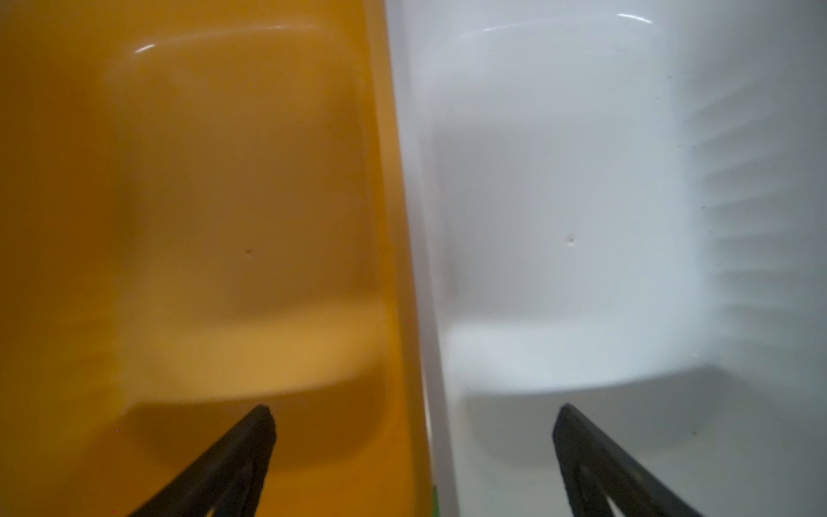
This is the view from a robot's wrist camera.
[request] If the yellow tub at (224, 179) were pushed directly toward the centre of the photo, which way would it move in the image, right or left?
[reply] Right.
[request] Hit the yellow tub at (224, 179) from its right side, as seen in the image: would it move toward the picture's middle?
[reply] No.
